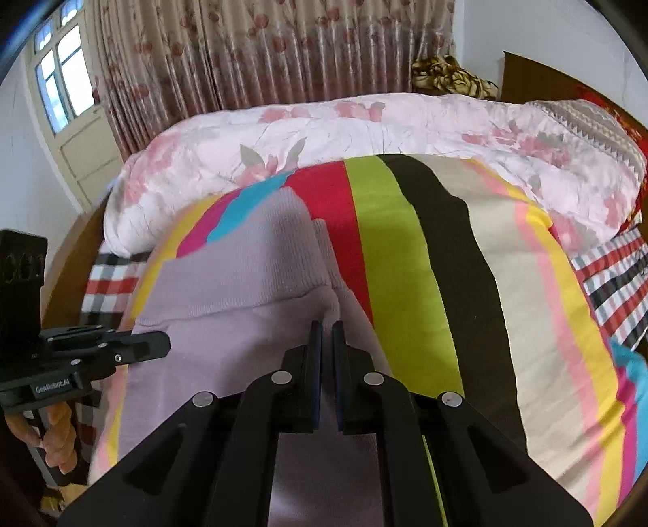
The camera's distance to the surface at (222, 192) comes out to 0.46 meters.
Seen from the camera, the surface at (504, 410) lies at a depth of 0.11 meters.
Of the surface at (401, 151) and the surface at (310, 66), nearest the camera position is the surface at (401, 151).
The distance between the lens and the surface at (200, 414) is 0.06 meters.
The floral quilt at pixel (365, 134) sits 0.43 meters from the camera.
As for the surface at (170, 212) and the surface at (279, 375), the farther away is the surface at (170, 212).
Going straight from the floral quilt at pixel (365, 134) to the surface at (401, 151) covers 0.08 meters.
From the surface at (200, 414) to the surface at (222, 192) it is 0.48 meters.
